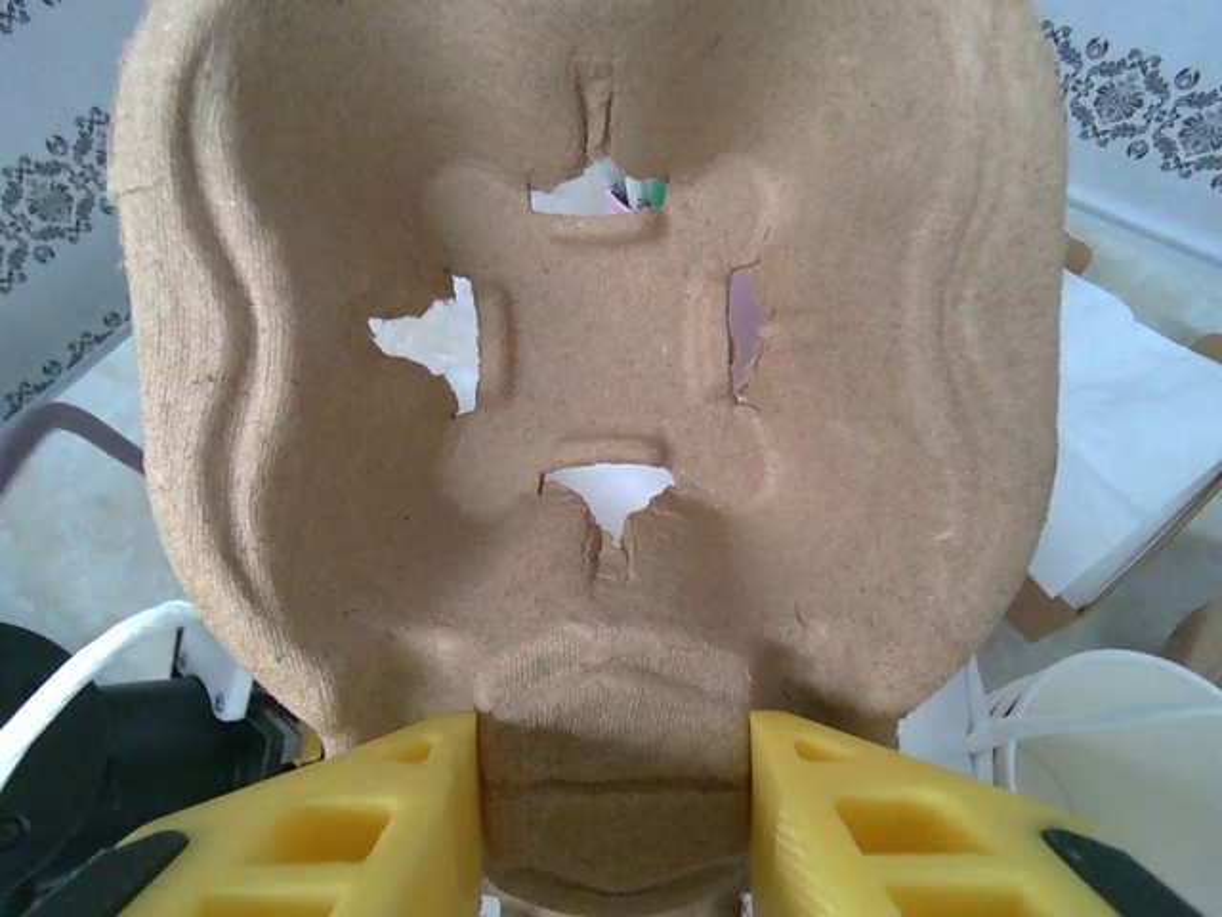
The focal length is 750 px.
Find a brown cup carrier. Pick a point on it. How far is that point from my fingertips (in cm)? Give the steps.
Where the fingertips would meet: at (616, 750), depth ≈ 9.3 cm
Brown cup carrier: at (325, 161), depth ≈ 9.1 cm
Forward = object depth - fingertip depth = 9.1 - 9.3 = -0.2 cm
Right of the fingertips ≈ -3.6 cm
Down from the fingertips ≈ -7.3 cm
Distance = √(forward² + right² + down²) = √((-0.2)² + (-3.6)² + (-7.3)²) = 8.1 cm
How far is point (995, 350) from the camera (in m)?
0.084
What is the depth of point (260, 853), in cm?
6.4
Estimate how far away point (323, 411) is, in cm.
9.3
